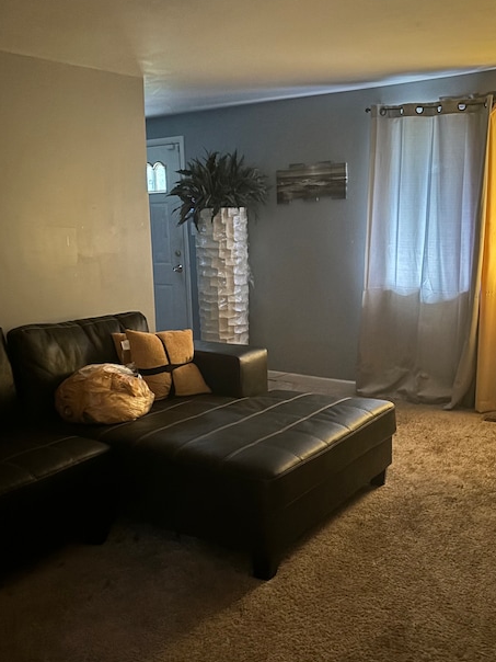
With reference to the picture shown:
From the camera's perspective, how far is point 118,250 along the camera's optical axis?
13.6 feet

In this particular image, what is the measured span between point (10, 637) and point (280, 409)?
158 centimetres

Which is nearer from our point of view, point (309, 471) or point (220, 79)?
point (309, 471)

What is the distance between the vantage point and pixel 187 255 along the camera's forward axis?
6.12 m

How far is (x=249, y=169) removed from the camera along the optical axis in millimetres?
5436

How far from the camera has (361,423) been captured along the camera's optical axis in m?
3.18

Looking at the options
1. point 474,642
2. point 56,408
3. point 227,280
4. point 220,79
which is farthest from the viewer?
point 227,280

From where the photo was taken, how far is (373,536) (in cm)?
296

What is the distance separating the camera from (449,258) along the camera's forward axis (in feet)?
15.2

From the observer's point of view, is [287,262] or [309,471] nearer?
[309,471]

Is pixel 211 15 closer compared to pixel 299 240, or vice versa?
pixel 211 15

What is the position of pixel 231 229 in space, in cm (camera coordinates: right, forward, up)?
(-13, 523, 79)

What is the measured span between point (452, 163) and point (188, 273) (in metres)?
2.57

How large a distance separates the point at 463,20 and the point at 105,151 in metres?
2.07

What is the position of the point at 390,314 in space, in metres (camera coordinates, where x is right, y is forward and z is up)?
(1.04, 4.97, 0.12)

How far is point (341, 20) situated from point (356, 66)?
3.76 feet

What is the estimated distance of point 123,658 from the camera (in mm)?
2169

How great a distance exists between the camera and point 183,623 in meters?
2.35

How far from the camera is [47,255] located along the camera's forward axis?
3698 mm

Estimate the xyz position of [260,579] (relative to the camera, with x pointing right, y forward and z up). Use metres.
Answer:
(0.05, 2.63, -0.97)

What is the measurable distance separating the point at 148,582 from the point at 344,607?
755 mm

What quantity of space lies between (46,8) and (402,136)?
277 cm

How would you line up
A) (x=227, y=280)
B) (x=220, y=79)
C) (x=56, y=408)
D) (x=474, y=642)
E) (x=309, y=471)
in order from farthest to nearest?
1. (x=227, y=280)
2. (x=220, y=79)
3. (x=56, y=408)
4. (x=309, y=471)
5. (x=474, y=642)
